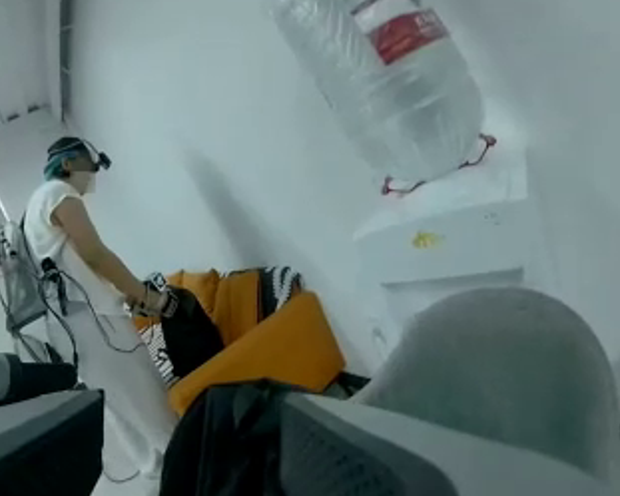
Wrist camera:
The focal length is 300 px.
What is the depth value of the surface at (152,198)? 1757 mm.
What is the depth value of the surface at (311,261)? 1142 mm.
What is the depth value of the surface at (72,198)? 800 mm.
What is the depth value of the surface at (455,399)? 377 mm.
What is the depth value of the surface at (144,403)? 842 mm.
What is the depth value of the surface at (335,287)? 1123 mm.
